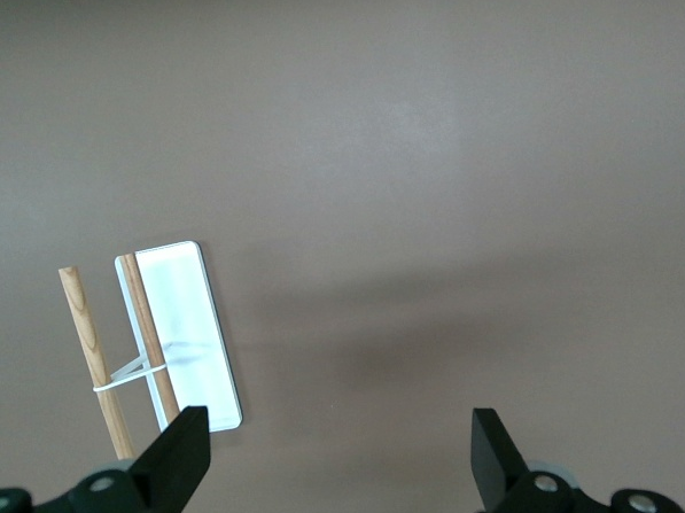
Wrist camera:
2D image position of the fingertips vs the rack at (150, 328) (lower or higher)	lower
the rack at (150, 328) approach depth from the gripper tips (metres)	0.27
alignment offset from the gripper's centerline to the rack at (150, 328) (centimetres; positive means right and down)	(-21, 4)
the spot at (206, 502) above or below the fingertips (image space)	below
